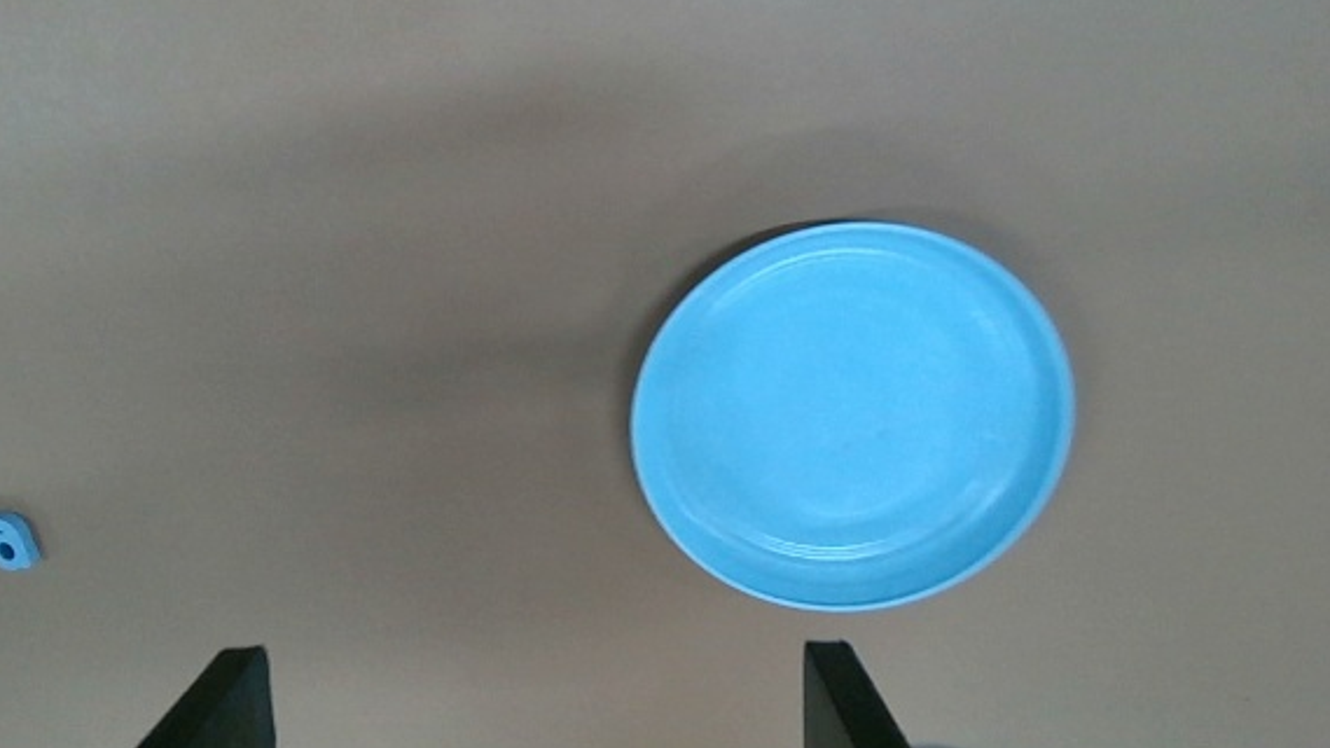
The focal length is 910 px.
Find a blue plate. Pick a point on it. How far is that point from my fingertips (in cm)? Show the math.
Where the fingertips would meet: pixel (537, 660), depth ≈ 16.4 cm
Blue plate: pixel (854, 398), depth ≈ 42.8 cm
Ahead = object depth - fingertip depth = 42.8 - 16.4 = 26.4 cm
Right of the fingertips ≈ 13.3 cm
Down from the fingertips ≈ -2.8 cm
Distance = √(ahead² + right² + down²) = √(26.4² + 13.3² + (-2.8)²) = 29.7 cm
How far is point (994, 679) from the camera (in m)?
0.481
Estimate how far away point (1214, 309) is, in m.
0.404
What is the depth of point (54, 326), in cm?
45.5
